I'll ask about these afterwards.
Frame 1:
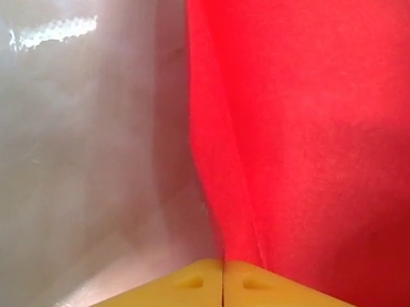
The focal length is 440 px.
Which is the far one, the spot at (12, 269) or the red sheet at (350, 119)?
The red sheet at (350, 119).
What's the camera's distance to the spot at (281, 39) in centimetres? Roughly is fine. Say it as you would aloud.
Eleven centimetres.
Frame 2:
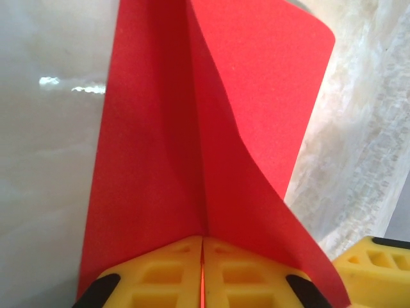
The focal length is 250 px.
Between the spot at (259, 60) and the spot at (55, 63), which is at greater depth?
The spot at (259, 60).
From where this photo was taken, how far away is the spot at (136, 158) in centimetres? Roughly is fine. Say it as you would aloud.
Six centimetres.
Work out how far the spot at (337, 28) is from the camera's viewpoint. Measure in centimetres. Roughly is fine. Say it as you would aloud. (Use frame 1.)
Eleven centimetres.
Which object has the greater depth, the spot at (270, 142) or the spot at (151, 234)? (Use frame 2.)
The spot at (270, 142).
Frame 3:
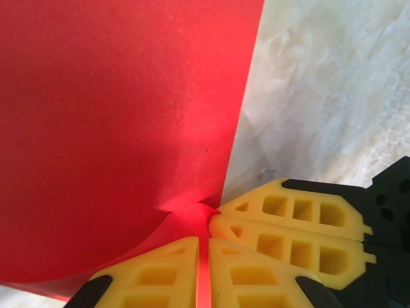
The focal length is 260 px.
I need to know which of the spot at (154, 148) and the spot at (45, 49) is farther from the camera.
The spot at (154, 148).
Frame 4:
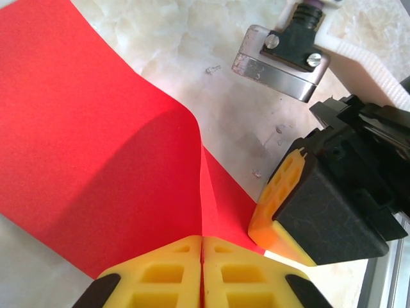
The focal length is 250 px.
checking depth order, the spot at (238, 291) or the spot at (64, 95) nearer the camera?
The spot at (238, 291).
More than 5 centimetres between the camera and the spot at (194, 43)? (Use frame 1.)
Yes.
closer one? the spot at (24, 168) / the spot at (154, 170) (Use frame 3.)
The spot at (24, 168).
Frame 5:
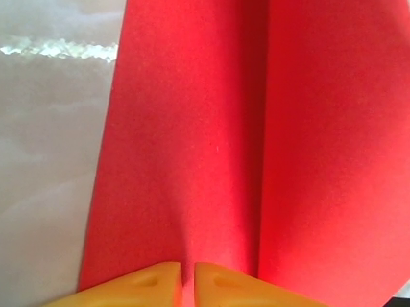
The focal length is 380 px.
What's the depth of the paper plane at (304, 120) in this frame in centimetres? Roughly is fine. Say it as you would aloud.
Ten centimetres.
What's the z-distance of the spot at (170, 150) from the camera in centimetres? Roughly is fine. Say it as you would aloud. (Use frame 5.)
Eight centimetres.
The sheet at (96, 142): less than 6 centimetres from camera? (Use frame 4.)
No.
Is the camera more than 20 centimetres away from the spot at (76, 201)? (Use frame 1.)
No.
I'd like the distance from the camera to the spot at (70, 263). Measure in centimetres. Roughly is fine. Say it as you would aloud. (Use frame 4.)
Eleven centimetres.
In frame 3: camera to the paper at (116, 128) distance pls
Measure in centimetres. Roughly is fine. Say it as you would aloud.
Eight centimetres.
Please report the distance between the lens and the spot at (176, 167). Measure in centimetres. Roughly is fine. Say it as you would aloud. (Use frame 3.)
Ten centimetres.
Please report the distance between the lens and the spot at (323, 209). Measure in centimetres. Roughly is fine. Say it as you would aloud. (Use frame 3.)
Ten centimetres.
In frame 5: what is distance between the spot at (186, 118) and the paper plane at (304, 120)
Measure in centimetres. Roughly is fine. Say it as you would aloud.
Three centimetres.
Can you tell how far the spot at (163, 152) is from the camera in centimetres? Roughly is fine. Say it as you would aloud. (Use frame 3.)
Ten centimetres.
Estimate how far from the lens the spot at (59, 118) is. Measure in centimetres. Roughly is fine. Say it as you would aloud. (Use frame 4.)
Twelve centimetres.
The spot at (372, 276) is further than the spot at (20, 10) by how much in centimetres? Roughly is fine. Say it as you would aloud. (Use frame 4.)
Ten centimetres.
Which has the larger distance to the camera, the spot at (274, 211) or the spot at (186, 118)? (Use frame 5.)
The spot at (274, 211).
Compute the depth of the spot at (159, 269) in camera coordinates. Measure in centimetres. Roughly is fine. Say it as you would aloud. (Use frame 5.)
Eight centimetres.
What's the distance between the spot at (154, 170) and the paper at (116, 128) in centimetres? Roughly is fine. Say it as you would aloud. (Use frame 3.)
Two centimetres.
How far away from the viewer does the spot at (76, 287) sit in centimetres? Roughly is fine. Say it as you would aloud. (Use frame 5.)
Seven centimetres.
